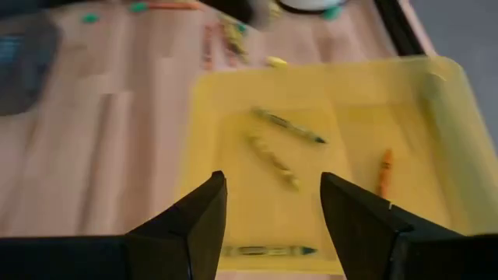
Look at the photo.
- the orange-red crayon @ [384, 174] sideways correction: 0.124 m right
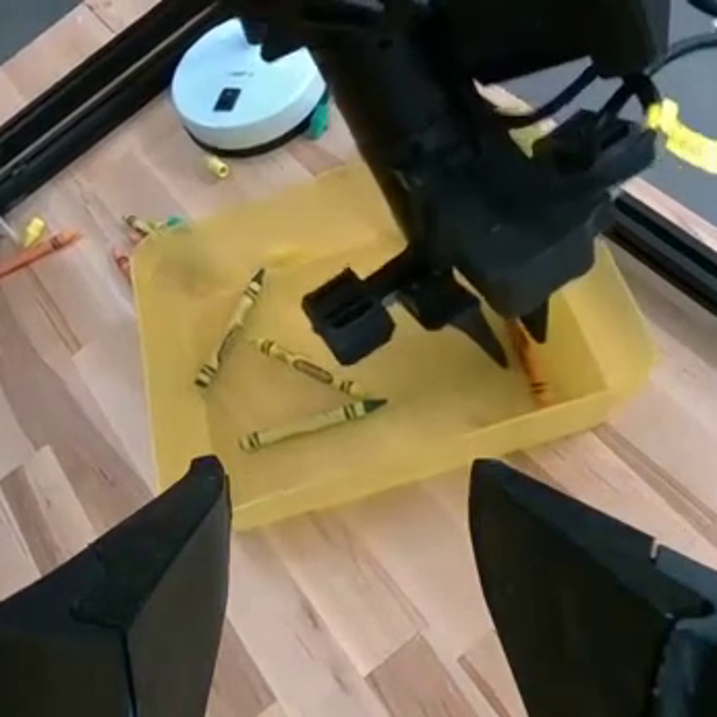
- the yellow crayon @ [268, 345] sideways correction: 0.030 m left
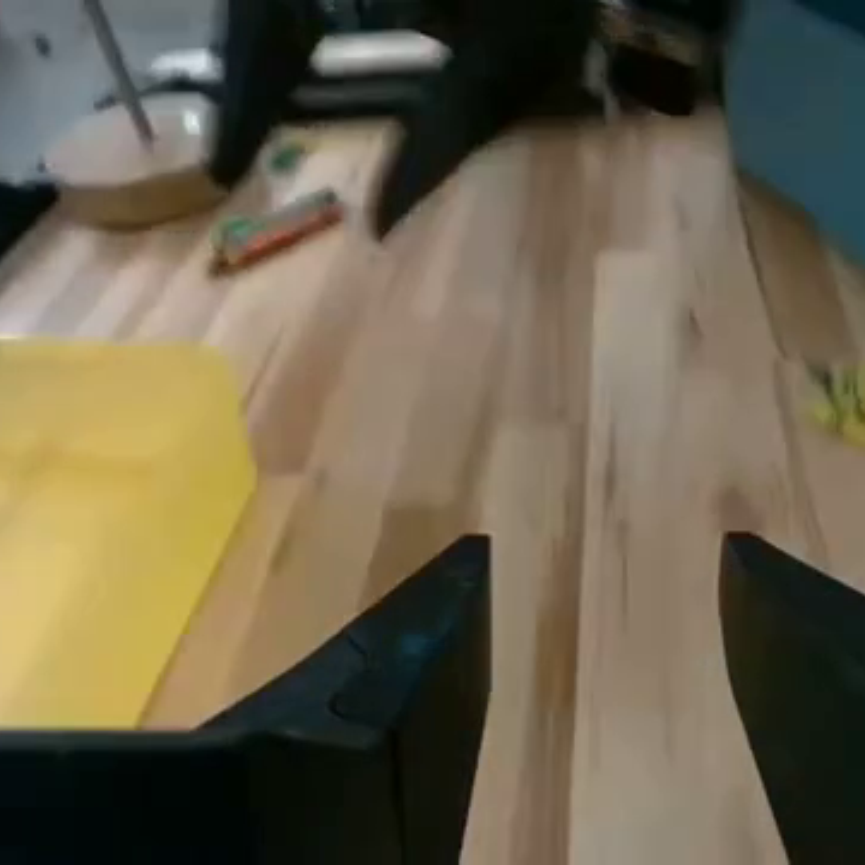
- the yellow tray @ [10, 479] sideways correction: 0.273 m left
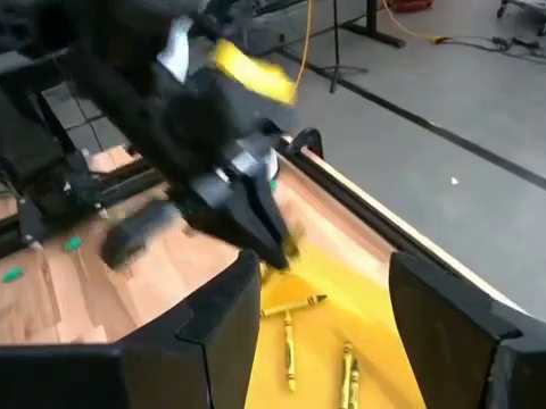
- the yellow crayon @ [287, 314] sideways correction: 0.022 m left
